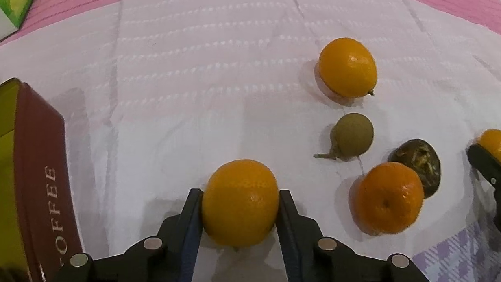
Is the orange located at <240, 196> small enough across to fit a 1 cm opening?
nope
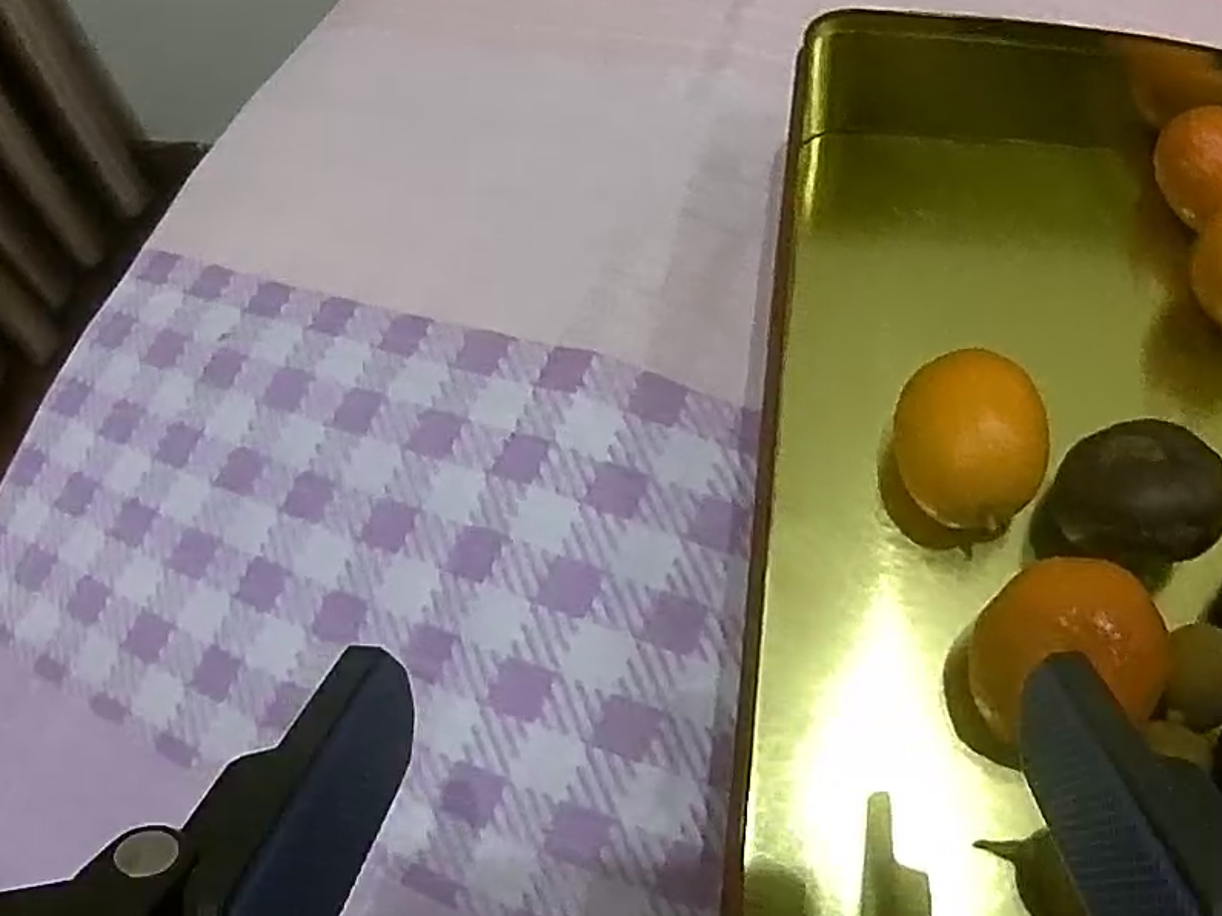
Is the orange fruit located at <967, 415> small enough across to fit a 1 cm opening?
nope
